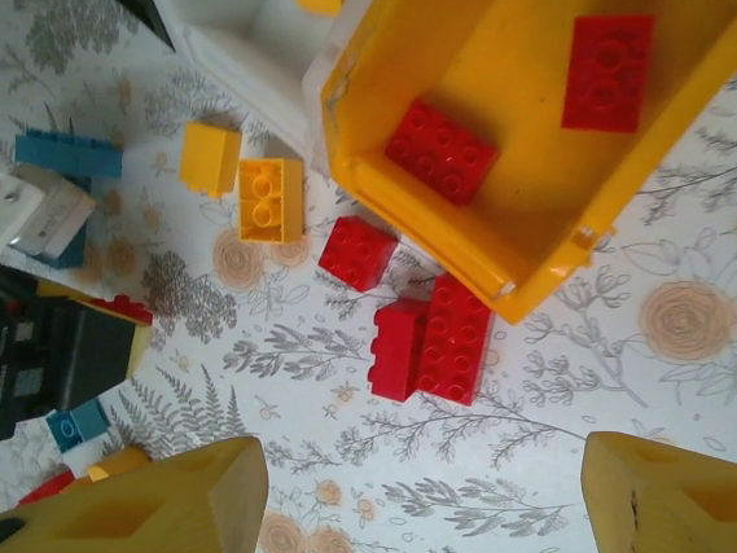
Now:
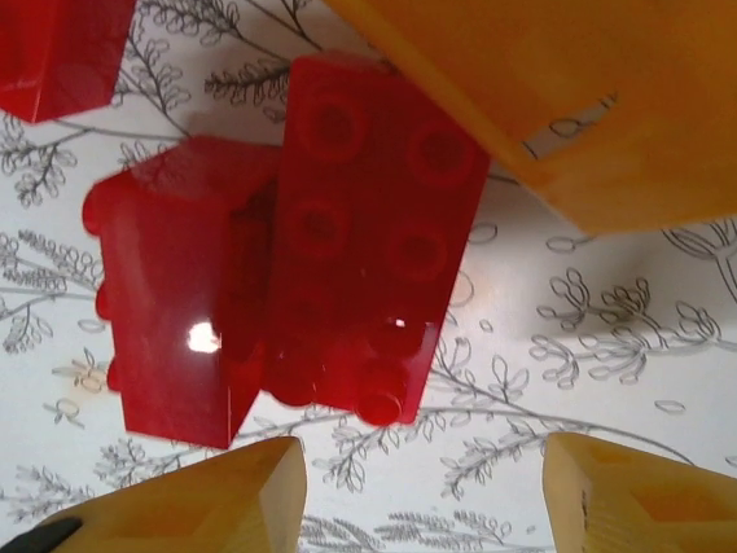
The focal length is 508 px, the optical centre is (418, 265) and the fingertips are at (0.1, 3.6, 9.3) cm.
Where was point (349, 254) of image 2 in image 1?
[448, 334]
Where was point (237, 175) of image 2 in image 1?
[416, 309]
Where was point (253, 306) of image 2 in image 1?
[417, 351]
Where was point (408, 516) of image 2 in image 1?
[475, 481]
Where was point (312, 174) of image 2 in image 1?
[438, 309]
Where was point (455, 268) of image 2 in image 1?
[481, 341]
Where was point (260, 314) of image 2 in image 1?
[419, 355]
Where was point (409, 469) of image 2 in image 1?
[475, 450]
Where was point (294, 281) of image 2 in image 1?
[431, 343]
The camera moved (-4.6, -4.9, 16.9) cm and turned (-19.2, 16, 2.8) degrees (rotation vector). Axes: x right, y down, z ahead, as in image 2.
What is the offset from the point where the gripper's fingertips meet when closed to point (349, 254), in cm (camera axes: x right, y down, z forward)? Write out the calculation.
Same point in image 1: (448, 334)
Lens distortion: small
Without the rotation = (448, 334) rotated by (19.2, -16, -2.8) degrees = (302, 163)
Shift in y = 163 − 254 = -91 px
Pixels from centre = 163 − 265 = -102 px
Depth = (focal length × move down − pixels from centre × move ahead) / shift = (508 × (-4.9) − (-102) × 16.9) / (-91) = (-2489.2 − (-1723.8)) / (-91) = -765.4 / (-91) = 8.4 cm
Right of the camera = (x − centre x) × depth / focal length = (349 − 418) × 8.4 / 508 = -1.1 cm
Down from the camera = (y − centre y) × depth / focal length = (254 − 265) × 8.4 / 508 = -0.2 cm
From the fingertips = (right, down, depth) − fingertips = (-1.1, -0.2, 8.4) − (0.1, 3.6, 9.3) = (-1.2, -3.8, -0.9) cm
Would the fingertips close on that exact spot? no
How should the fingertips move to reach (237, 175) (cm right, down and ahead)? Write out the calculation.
Same point in image 1: (416, 309)
Lens distortion: small
Without the rotation = (416, 309) rotated by (19.2, -16, -2.8) degrees = (265, 137)
Shift in y = 137 − 175 = -38 px
Pixels from centre = 137 − 265 = -128 px
Depth = (focal length × move down − pixels from centre × move ahead) / shift = (508 × (-4.9) − (-128) × 16.9) / (-38) = (-2489.2 − (-2163.2)) / (-38) = -326 / (-38) = 8.6 cm
Right of the camera = (x − centre x) × depth / focal length = (237 − 418) × 8.6 / 508 = -3.1 cm
Down from the camera = (y − centre y) × depth / focal length = (175 − 265) × 8.6 / 508 = -1.5 cm
From the fingertips = (right, down, depth) − fingertips = (-3.1, -1.5, 8.6) − (0.1, 3.6, 9.3) = (-3.2, -5.1, -0.7) cm
Would the fingertips close on that exact spot? no
